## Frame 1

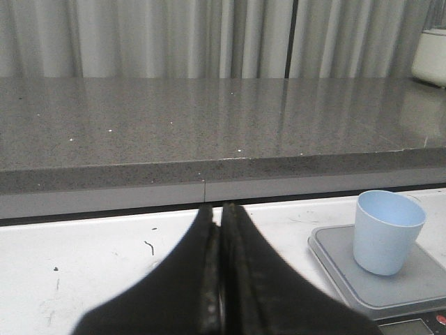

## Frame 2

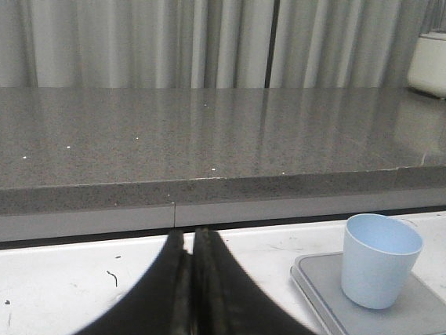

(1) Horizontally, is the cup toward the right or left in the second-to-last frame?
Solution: right
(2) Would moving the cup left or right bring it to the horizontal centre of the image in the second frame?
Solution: left
